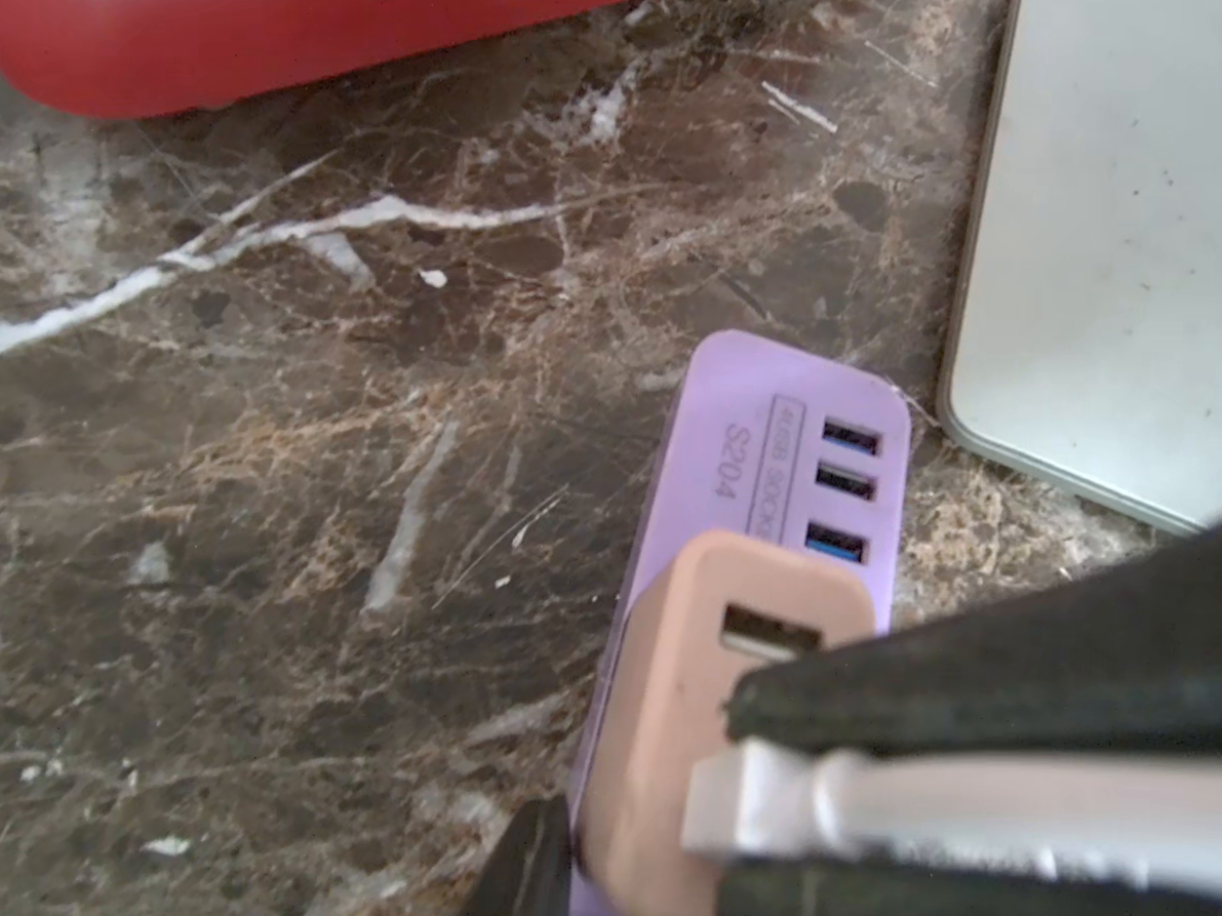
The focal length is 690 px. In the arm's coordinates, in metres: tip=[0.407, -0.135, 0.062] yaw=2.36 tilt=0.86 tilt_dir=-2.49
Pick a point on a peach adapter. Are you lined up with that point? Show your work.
Peach adapter: at (667, 680)
Spot straight below the gripper: (682, 832)
Gap right in the image ≈ -0.006 m
Gap up in the image ≈ 0.018 m
Image right, in the arm's axes = (cos(yaw), sin(yaw)) = (cos(2.36), sin(2.36)) = (-0.710, 0.704)
Image up, in the arm's axes = (-sin(yaw), cos(yaw)) = (-0.704, -0.710)
Move = gap right · image right + gap up · image up = -0.006 · (-0.710, 0.704) + 0.018 · (-0.704, -0.710) = (-0.008, -0.017) m
New position = tip + move = (0.407, -0.135) + (-0.008, -0.017) = (0.399, -0.152) m
Length of the move = √((-0.008)² + (-0.017)²) = 0.019 m
Lined up (within 0.02 m)? 0.019 < 0.02, so yes
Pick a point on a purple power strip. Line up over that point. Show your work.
Purple power strip: at (734, 383)
Spot straight below the gripper: (682, 832)
Gap right in the image ≈ 0.014 m
Gap up in the image ≈ 0.074 m
Image right, in the arm's axes = (cos(yaw), sin(yaw)) = (cos(2.36), sin(2.36)) = (-0.710, 0.704)
Image up, in the arm's axes = (-sin(yaw), cos(yaw)) = (-0.704, -0.710)
Move = gap right · image right + gap up · image up = 0.014 · (-0.710, 0.704) + 0.074 · (-0.704, -0.710) = (-0.062, -0.043) m
New position = tip + move = (0.407, -0.135) + (-0.062, -0.043) = (0.345, -0.178) m
Length of the move = √((-0.062)² + (-0.043)²) = 0.075 m
Lined up to begin with (within 0.02 m)? 0.075 ≥ 0.02, so no
